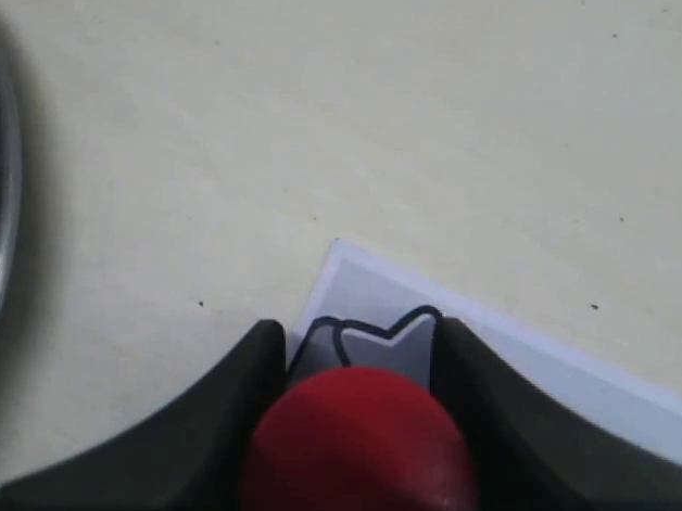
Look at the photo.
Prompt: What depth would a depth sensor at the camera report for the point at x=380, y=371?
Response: Depth: 8.5 centimeters.

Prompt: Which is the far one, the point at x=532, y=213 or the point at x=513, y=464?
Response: The point at x=532, y=213 is more distant.

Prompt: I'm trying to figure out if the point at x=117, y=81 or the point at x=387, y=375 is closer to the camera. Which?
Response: The nearer one is the point at x=387, y=375.

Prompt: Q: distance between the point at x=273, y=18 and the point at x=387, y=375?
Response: About 12.5 centimeters, straight-line.

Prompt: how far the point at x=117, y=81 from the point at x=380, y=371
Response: Looks like 12.6 centimeters.

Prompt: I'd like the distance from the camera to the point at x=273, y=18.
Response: Its depth is about 16.4 centimeters.

